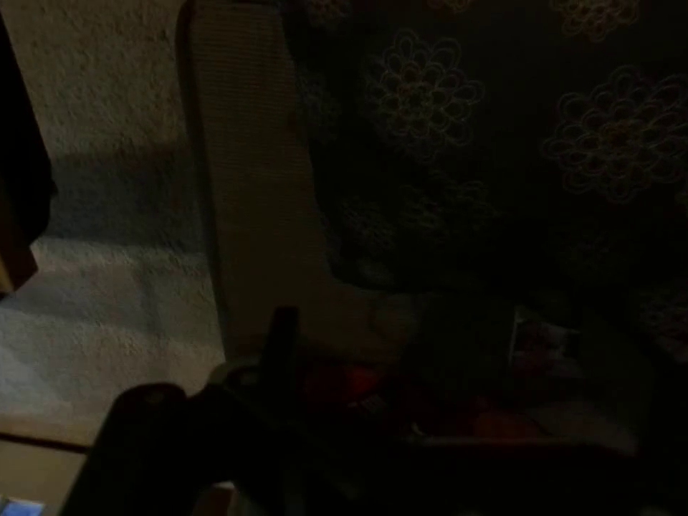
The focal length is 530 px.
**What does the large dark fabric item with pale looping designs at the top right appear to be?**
A pillow or cushion

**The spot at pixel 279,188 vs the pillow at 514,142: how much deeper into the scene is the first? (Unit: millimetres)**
273 mm.

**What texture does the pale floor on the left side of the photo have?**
Rough, speckled and carpet-like

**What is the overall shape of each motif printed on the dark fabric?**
Each motif is roughly round, like a flower made of looping petals.

